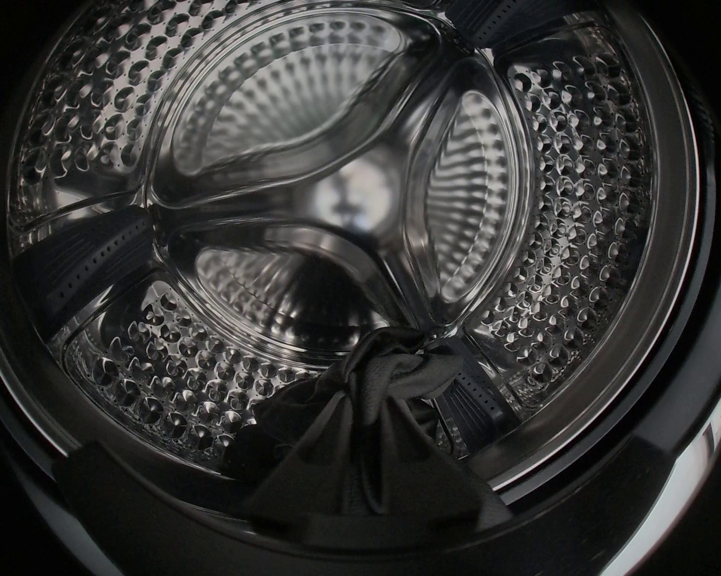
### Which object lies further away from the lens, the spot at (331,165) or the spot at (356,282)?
the spot at (356,282)

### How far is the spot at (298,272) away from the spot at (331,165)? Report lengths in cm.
13.2 cm

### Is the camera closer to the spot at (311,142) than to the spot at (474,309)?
yes

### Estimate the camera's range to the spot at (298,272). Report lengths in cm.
23.7 cm

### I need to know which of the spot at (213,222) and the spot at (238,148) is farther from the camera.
the spot at (213,222)

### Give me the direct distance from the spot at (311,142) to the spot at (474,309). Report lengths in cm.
31.8 cm

